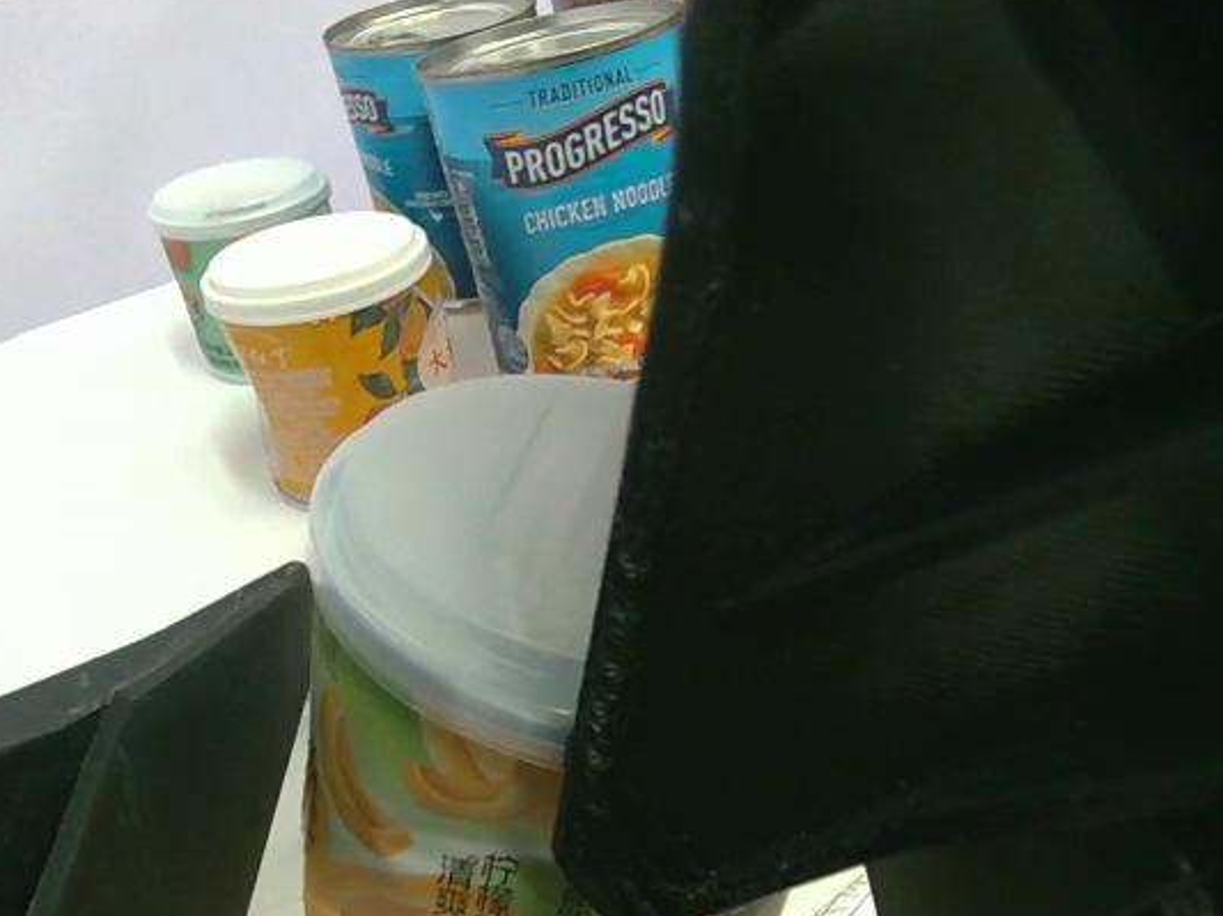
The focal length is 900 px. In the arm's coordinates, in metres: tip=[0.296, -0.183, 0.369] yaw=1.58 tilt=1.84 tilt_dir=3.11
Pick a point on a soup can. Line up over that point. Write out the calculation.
Soup can: at (551, 106)
Going straight down, the gripper lands at: (557, 587)
Error right in the image ≈ 0.002 m
Error up in the image ≈ 0.154 m
Image right, in the arm's axes = (cos(yaw), sin(yaw)) = (cos(1.58), sin(1.58)) = (-0.009, 1.000)
Image up, in the arm's axes = (-sin(yaw), cos(yaw)) = (-1.000, -0.009)
Move = error right × image right + error up × image up = 0.002 × (-0.009, 1.000) + 0.154 × (-1.000, -0.009) = (-0.154, 0.001) m
Target = tip + move = (0.296, -0.183) + (-0.154, 0.001) = (0.142, -0.182) m
Length of the move = √((-0.154)² + 0.001²) = 0.154 m
Lined up before moving (within 0.02 m)? 0.154 ≥ 0.02, so no
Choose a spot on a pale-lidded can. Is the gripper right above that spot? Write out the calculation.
Pale-lidded can: at (460, 515)
Going straight down, the gripper lands at: (557, 587)
Error right in the image ≈ -0.003 m
Error up in the image ≈ -0.034 m (as if seen from straight overhead; perspective puts the point's pixel above the landing spot)
Image right, in the arm's axes = (cos(yaw), sin(yaw)) = (cos(1.58), sin(1.58)) = (-0.009, 1.000)
Image up, in the arm's axes = (-sin(yaw), cos(yaw)) = (-1.000, -0.009)
Move = error right × image right + error up × image up = -0.003 × (-0.009, 1.000) + (-0.034) × (-1.000, -0.009) = (0.034, -0.003) m
Target = tip + move = (0.296, -0.183) + (0.034, -0.003) = (0.330, -0.186) m
Length of the move = √(0.034² + (-0.003)²) = 0.034 m
Lined up (within 0.02 m)? 0.034 ≥ 0.02, so no
